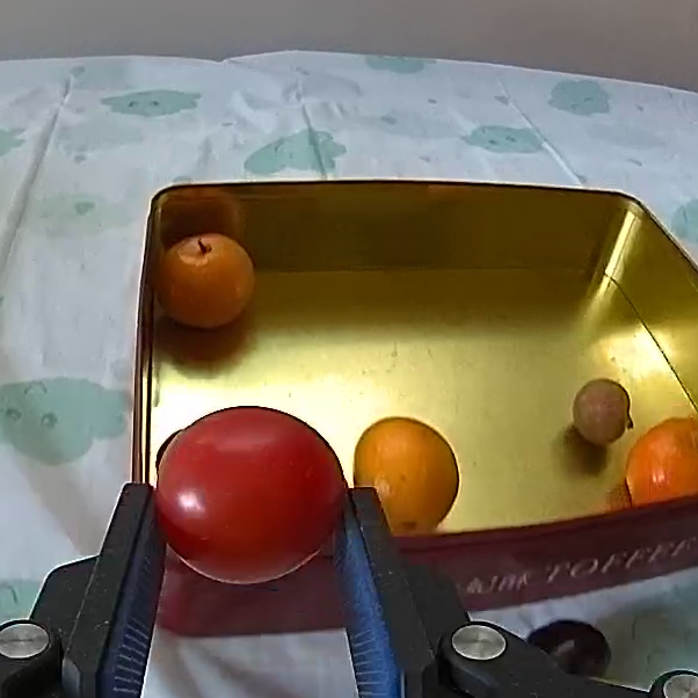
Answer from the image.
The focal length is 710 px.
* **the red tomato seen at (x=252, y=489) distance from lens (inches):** 4.2
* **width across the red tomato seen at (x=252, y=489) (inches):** 1.2
